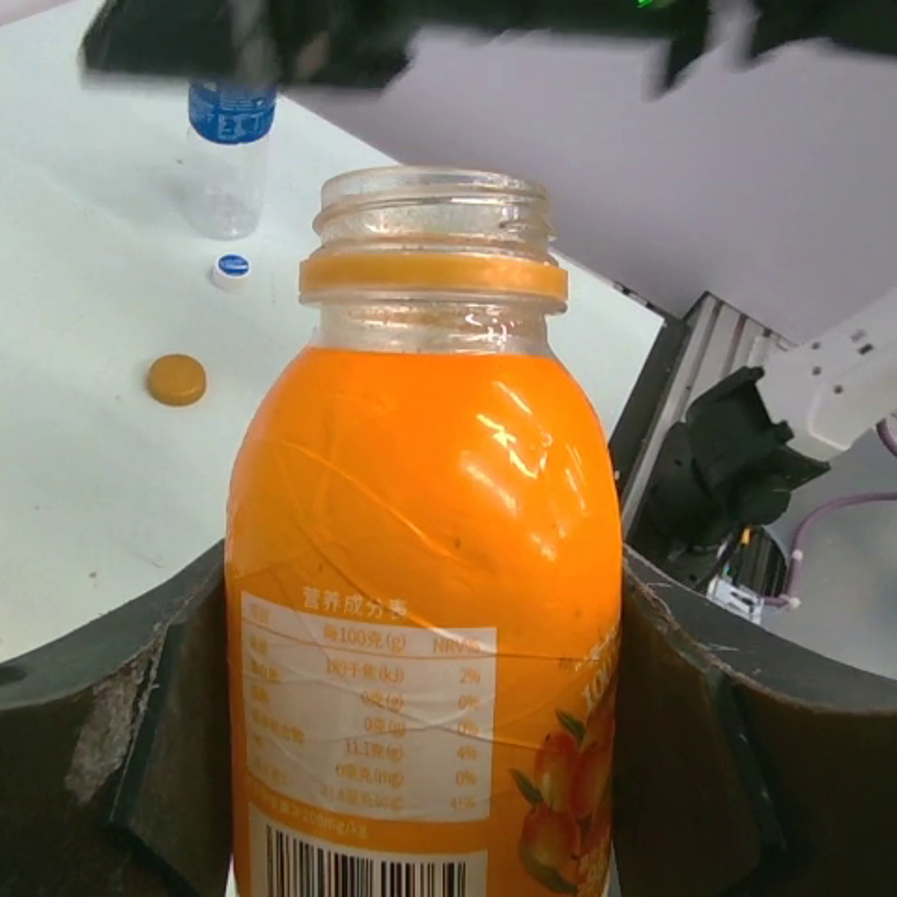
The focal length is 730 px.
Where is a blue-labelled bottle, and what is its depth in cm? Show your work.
Location: (230, 116)
Opposite edges: (187, 156), (264, 165)
Span in the image = sqrt((264 - 187)^2 + (165 - 156)^2) = 78 px
Real span ≈ 6.0 cm
Depth = focal length * real span / span in the image = 730 * 6.0 / 78 = 56.2 cm
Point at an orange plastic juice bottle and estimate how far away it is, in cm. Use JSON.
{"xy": [421, 552], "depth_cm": 8.6}
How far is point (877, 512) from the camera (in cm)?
67.0
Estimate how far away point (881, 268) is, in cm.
69.4
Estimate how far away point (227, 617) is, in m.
0.104
